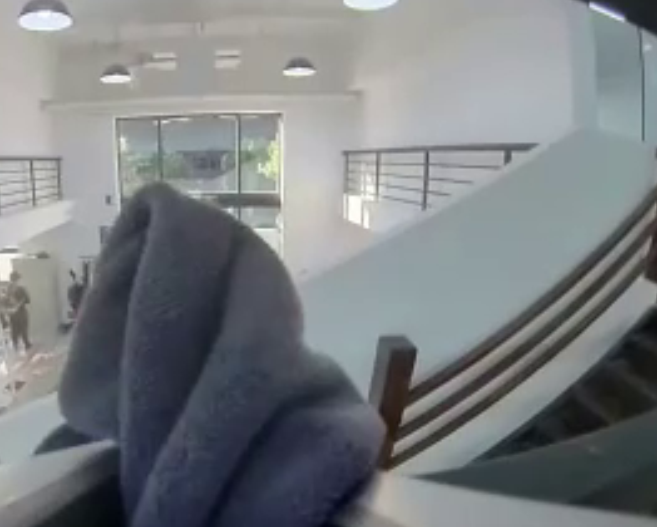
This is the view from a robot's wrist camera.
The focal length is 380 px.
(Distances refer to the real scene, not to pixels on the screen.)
Let me check the distance from the spot at pixel 312,18 to the spot at pixel 114,58. Answer in a sentence.
The spot at pixel 114,58 lies at a distance from the spot at pixel 312,18 of about 3.34m.
how far away is the spot at pixel 402,294 from the camera in this shot
Answer in a sentence.
Relative to the camera, the spot at pixel 402,294 sits at a depth of 1.71m.
Check whether the distance from the camera to the spot at pixel 114,58 is below 2.7m.
No
If you stretched a string from the spot at pixel 38,289 straight to the spot at pixel 432,319, how long would it be? Answer in a sentence.
A straight line from the spot at pixel 38,289 to the spot at pixel 432,319 would be 7.04m long.
Figure out whether the spot at pixel 312,18 or the spot at pixel 432,319 is nearer the camera. Answer in a sentence.
Comparing the spot at pixel 432,319 with the spot at pixel 312,18, the nearer to the camera is the spot at pixel 432,319.
How far are the spot at pixel 500,76 and the spot at pixel 327,212 from each other? Answer in a sentence.
The distance separating the spot at pixel 500,76 and the spot at pixel 327,212 is roughly 4.43m.
I'm trying to tell which is farther from the camera, the spot at pixel 500,76 or the spot at pixel 327,212. Answer in a sentence.
Of the spot at pixel 500,76 and the spot at pixel 327,212, the one farther from the camera is the spot at pixel 327,212.
